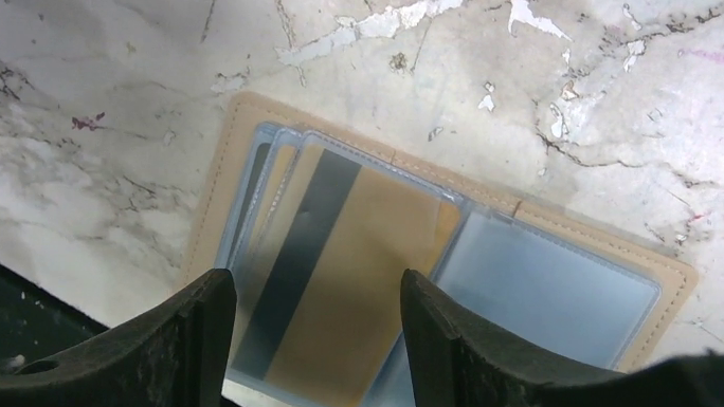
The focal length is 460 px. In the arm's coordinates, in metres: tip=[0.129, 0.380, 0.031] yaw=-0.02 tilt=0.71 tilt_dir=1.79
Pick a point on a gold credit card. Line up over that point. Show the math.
Gold credit card: pixel (361, 283)
Where the gripper would land: (323, 270)
Gap right in the picture ~ 0.013 m
Gap up in the picture ~ -0.004 m
Picture right, in the arm's axes = (cos(yaw), sin(yaw)) = (cos(-0.02), sin(-0.02)) = (1.000, -0.020)
Picture up, in the arm's axes = (-sin(yaw), cos(yaw)) = (0.020, 1.000)
Move = gap right * picture right + gap up * picture up = 0.013 * (1.000, -0.020) + (-0.004) * (0.020, 1.000) = (0.013, -0.004) m
Target = tip + move = (0.129, 0.380) + (0.013, -0.004) = (0.142, 0.376) m
Distance to move = sqrt(0.013**2 + (-0.004)**2) = 0.014 m
Lined up to begin with (within 0.02 m)? 0.014 < 0.02, so yes
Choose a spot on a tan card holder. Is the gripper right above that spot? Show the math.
Tan card holder: pixel (666, 272)
Where the gripper would land: (323, 270)
Gap right in the picture ~ 0.112 m
Gap up in the picture ~ 0.002 m
Picture right, in the arm's axes = (cos(yaw), sin(yaw)) = (cos(-0.02), sin(-0.02)) = (1.000, -0.020)
Picture up, in the arm's axes = (-sin(yaw), cos(yaw)) = (0.020, 1.000)
Move = gap right * picture right + gap up * picture up = 0.112 * (1.000, -0.020) + 0.002 * (0.020, 1.000) = (0.112, 0.000) m
Target = tip + move = (0.129, 0.380) + (0.112, 0.000) = (0.241, 0.380) m
Distance to move = sqrt(0.112**2 + 0.000**2) = 0.112 m
Lined up (within 0.02 m)? 0.112 >= 0.02, so no
